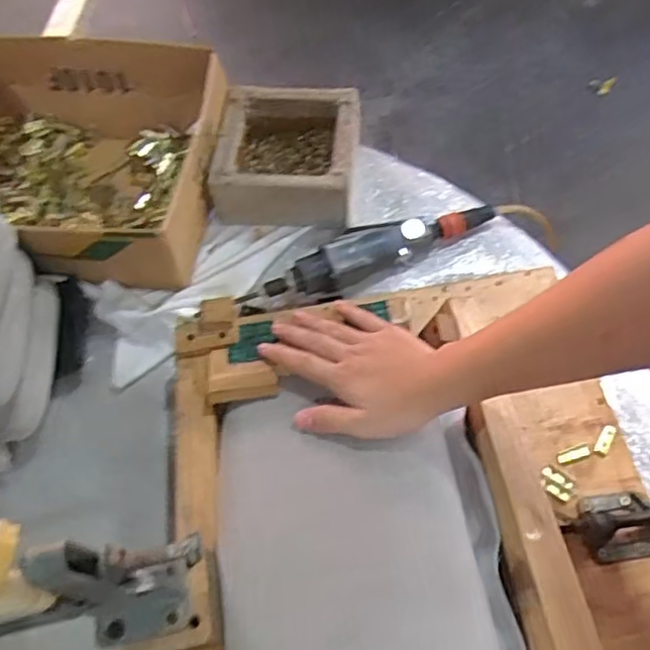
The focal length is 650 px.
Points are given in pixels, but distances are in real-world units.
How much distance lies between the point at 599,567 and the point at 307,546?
25.9 centimetres

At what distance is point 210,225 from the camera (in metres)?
0.799

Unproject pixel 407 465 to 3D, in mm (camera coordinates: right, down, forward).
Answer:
(73, 122, 566)

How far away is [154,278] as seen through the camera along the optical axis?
76.7 centimetres

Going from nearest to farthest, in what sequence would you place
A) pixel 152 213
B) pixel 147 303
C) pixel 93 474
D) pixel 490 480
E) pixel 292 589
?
pixel 292 589
pixel 490 480
pixel 93 474
pixel 147 303
pixel 152 213

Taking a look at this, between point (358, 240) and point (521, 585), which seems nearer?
point (521, 585)

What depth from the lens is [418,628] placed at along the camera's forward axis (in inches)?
20.22

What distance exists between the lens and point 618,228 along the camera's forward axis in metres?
1.774

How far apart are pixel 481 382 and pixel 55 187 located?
2.077 ft

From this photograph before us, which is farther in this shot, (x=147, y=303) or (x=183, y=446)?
(x=147, y=303)

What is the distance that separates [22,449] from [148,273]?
23.0cm

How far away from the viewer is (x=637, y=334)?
1.369ft

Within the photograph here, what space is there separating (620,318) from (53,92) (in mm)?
827

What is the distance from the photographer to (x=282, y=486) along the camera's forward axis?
55.1 centimetres

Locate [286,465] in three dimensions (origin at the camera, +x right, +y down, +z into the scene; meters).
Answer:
(-0.032, 0.120, 0.561)

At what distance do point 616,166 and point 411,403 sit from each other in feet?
5.257

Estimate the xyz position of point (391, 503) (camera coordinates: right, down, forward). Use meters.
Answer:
(0.057, 0.150, 0.552)

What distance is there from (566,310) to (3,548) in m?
0.373

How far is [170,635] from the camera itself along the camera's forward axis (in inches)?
19.02

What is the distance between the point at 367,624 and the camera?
1.684ft

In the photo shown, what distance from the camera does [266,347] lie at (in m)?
0.627

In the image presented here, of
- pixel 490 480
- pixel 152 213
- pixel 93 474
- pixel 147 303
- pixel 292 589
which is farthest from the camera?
pixel 152 213

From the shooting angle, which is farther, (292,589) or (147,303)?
(147,303)
